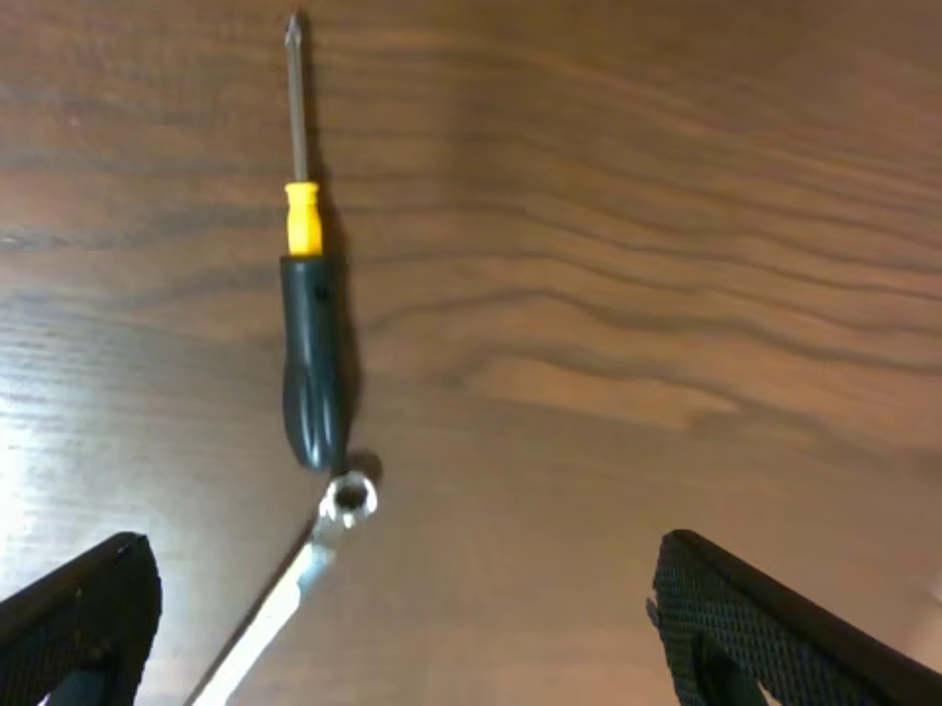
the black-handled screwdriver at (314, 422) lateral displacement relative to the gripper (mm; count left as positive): +28
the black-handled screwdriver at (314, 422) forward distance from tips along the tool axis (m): 0.117
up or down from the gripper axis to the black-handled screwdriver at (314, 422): down
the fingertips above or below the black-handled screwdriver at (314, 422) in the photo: below
